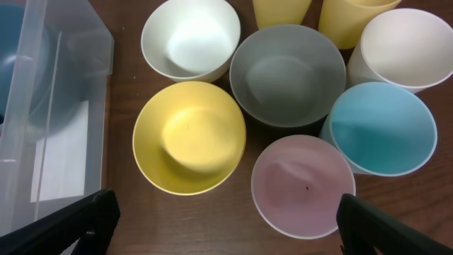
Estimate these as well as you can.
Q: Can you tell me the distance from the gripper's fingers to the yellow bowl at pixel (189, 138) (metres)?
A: approximately 0.189m
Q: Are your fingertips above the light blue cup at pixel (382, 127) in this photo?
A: nope
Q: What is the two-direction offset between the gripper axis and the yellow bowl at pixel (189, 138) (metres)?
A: left by 0.043m, down by 0.057m
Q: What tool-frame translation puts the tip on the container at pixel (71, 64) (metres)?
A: left by 0.160m, up by 0.032m, forward by 0.169m
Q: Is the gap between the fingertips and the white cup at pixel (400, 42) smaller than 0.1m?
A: nope
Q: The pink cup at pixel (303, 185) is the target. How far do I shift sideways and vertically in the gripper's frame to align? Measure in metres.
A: right by 0.084m, down by 0.089m
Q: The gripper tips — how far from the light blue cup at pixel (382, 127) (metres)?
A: approximately 0.207m
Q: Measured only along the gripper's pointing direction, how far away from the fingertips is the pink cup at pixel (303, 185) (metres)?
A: approximately 0.127m
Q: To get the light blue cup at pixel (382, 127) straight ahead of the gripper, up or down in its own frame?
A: down
